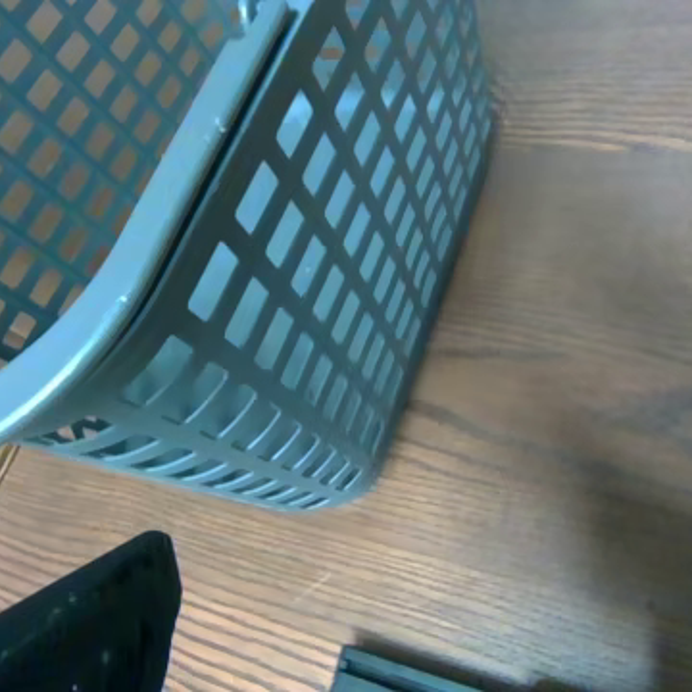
measured fingertip distance to the grey basket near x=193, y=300: 139 mm
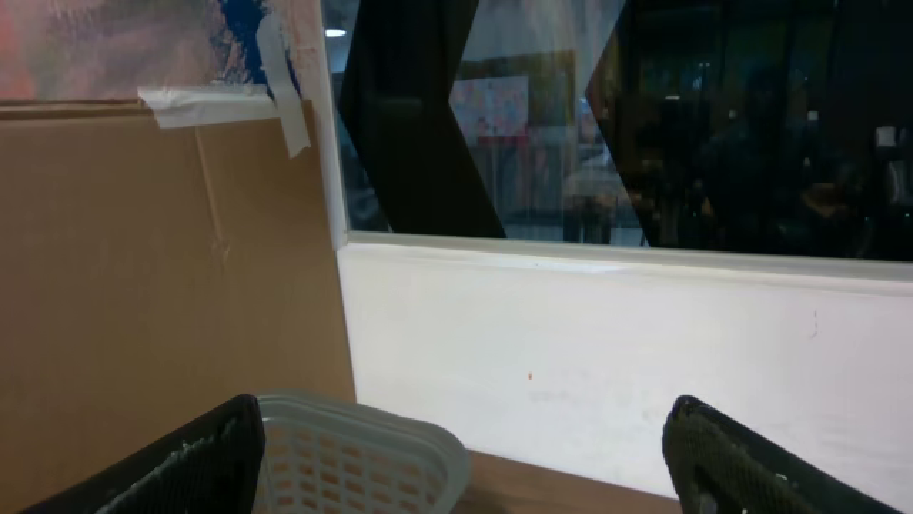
measured fingertip distance to the grey basket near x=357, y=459: 443 mm
